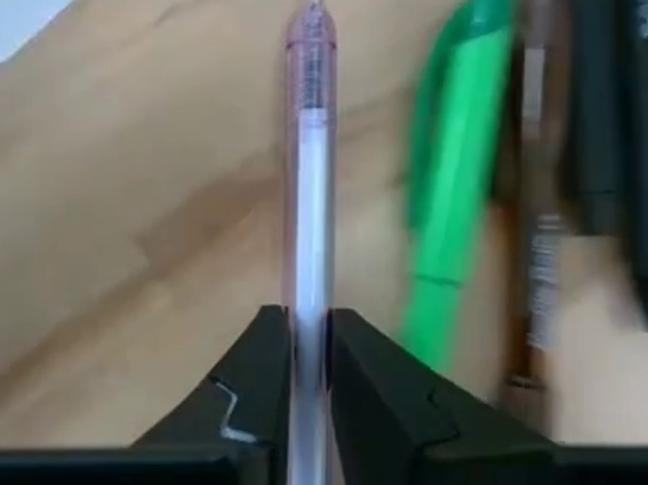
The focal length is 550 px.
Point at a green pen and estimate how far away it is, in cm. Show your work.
Location: (462, 81)
Edges: (410, 165), (489, 179)
Apparent span = sqrt((489 - 410)**2 + (179 - 165)**2) = 80 px
Real span ~ 1.6 cm
Depth = focal length * real span / apparent span = 550 * 1.6 / 80 = 11.0 cm
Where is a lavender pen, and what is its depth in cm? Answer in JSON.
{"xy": [312, 31], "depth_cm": 11.3}
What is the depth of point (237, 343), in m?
0.087
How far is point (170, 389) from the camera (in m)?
0.111
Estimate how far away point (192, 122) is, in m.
0.113
